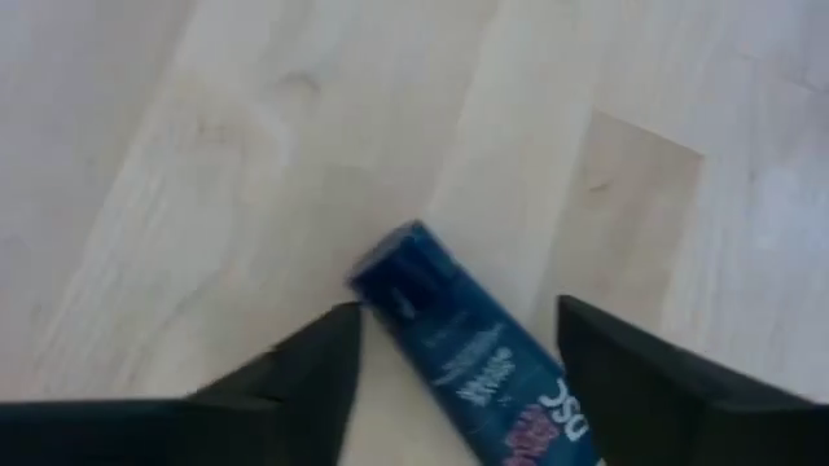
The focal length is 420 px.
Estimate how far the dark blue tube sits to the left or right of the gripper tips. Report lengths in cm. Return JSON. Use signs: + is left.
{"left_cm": -0.3}

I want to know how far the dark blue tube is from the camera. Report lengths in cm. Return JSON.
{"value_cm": 10.5}

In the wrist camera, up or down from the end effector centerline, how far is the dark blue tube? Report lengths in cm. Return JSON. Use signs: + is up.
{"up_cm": -0.8}

